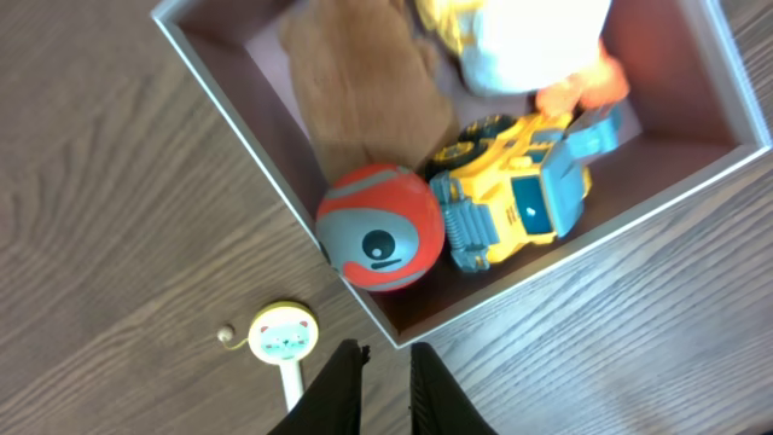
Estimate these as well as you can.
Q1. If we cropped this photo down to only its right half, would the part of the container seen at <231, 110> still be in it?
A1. No.

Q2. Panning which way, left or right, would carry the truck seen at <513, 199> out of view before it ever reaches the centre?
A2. Left.

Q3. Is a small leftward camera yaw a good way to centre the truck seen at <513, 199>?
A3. No.

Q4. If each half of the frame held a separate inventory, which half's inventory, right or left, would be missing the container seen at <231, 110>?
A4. Right.

